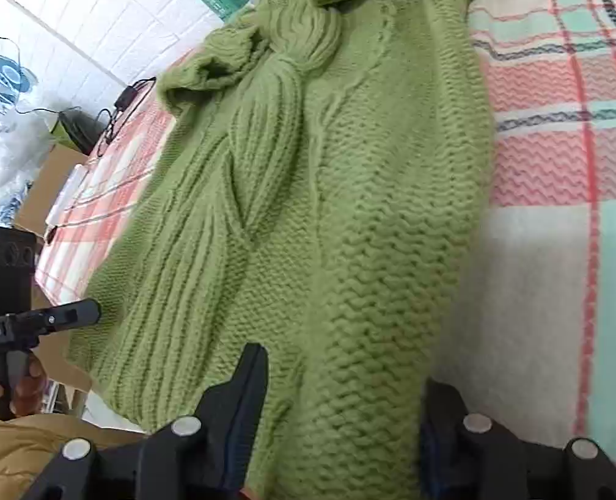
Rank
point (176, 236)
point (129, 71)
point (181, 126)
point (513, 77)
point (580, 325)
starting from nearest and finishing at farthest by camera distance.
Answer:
1. point (580, 325)
2. point (513, 77)
3. point (176, 236)
4. point (181, 126)
5. point (129, 71)

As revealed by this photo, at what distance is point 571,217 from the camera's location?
98mm

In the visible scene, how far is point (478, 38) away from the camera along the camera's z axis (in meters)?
0.152

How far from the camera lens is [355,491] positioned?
7.0cm

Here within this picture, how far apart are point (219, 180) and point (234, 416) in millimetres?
145

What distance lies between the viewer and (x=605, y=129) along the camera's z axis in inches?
3.90

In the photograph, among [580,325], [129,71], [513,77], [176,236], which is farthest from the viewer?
[129,71]

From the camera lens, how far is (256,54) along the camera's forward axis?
310mm

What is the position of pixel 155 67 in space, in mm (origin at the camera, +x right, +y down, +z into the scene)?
(-396, -471, 830)

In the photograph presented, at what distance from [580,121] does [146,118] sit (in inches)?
26.55

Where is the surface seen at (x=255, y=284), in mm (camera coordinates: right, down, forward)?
(-23, 15, 164)

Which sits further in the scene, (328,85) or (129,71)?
(129,71)

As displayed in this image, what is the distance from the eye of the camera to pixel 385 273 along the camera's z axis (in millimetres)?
98

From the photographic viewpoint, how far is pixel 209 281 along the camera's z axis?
174 mm

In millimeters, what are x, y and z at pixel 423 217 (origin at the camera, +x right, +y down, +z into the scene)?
(33, -10, 105)

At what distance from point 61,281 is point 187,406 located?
542 millimetres

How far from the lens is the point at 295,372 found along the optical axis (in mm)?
128

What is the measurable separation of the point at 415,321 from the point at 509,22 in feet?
0.574

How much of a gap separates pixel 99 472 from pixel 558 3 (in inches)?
10.55

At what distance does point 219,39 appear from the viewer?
0.363m

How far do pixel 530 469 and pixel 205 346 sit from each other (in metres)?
0.138

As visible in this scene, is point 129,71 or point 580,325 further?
point 129,71
